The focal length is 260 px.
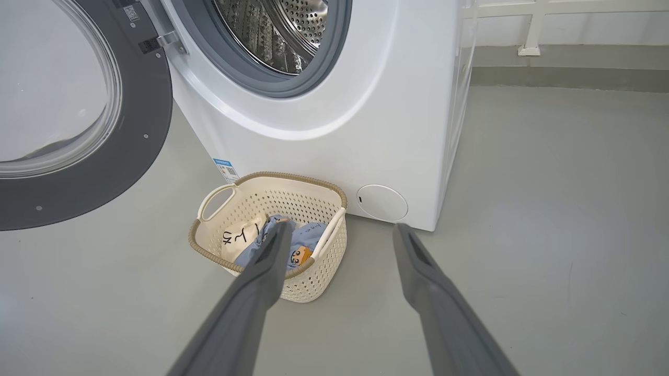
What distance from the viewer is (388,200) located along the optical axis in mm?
494

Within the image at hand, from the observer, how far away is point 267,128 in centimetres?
52.5

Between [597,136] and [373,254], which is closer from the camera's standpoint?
[373,254]

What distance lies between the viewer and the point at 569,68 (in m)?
0.786

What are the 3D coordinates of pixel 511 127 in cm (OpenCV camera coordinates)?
(51.1, -16.5, 72.6)

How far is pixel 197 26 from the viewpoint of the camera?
441 millimetres

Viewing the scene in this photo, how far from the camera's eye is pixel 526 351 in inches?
13.82

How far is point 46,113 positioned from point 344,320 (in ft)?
1.854

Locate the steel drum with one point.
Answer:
(283, 32)

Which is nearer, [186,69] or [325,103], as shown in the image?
[325,103]

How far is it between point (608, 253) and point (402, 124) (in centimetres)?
42.9

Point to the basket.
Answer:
(292, 178)

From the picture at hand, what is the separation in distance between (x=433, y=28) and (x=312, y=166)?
321 mm

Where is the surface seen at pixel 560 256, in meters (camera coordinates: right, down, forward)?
(0.396, 0.124, 0.435)

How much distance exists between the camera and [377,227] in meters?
0.565

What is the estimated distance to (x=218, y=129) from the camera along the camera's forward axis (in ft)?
1.910

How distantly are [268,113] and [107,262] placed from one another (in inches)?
23.92

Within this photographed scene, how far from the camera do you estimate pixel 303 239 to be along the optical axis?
1.620 feet

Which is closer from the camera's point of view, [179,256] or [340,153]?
[340,153]
